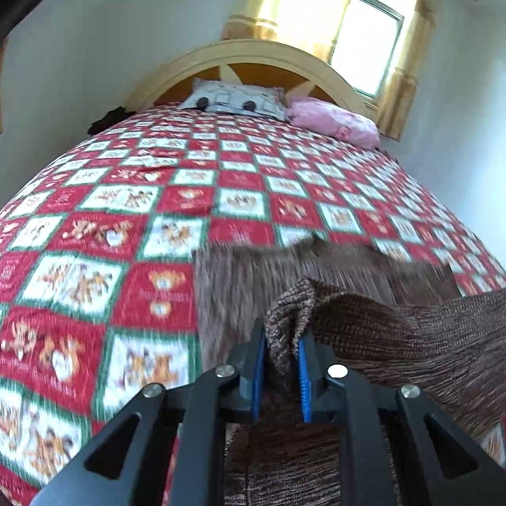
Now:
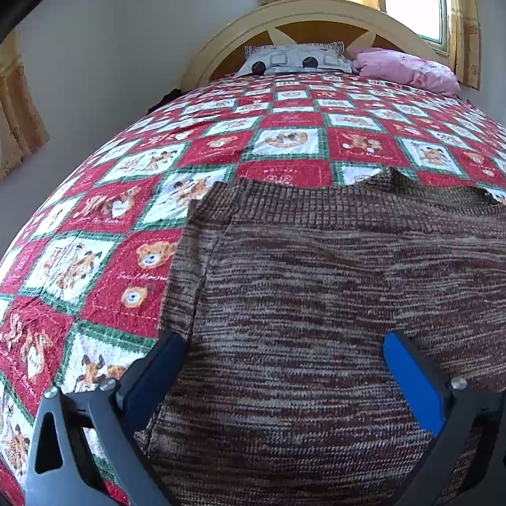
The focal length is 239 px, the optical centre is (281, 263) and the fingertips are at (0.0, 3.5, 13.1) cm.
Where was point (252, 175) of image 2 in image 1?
[223, 230]
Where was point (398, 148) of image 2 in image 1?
[317, 212]
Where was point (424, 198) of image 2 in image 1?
[332, 255]
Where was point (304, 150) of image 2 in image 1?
[255, 213]
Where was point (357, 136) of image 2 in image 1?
[289, 202]
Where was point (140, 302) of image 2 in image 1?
[168, 312]
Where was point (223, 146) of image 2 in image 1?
[194, 199]
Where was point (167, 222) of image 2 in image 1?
[167, 257]
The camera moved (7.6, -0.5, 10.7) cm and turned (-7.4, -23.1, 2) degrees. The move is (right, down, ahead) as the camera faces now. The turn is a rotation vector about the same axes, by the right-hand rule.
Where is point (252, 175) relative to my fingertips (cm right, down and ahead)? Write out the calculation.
Match in image 1: (223, 230)
Lens distortion: small
Corrected for the turn = (223, 230) rotated by (7.4, 23.1, -2) degrees = (319, 199)
Disparity in x = 319 - 252 = 67 px
Pixels from centre = 319 - 281 = 38 px
Depth = (focal length × move right - pixels from centre × move ahead) / disparity = (239 × 7.6 - 38 × 10.7) / 67 = (1816.4 - 406.6) / 67 = 1409.8 / 67 = 21.0 cm
Right of the camera ≈ -2.7 cm
Down from the camera ≈ -8.2 cm
From the fingertips = (right, down, depth) - fingertips = (-2.7, -8.2, 21.0) - (0.0, 3.5, 13.1) = (-2.7, -11.7, 7.9) cm
Between the fingers? no
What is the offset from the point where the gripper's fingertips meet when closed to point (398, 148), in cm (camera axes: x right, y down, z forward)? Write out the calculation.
Match in image 1: (317, 212)
Lens distortion: too large to triangulate
Depth by eye ≈ 24.9 cm
Right of the camera ≈ 14.7 cm
Down from the camera ≈ -14.6 cm
From the fingertips = (right, down, depth) - fingertips = (14.7, -14.6, 24.9) - (0.0, 3.5, 13.1) = (14.7, -18.1, 11.8) cm
Between the fingers? no
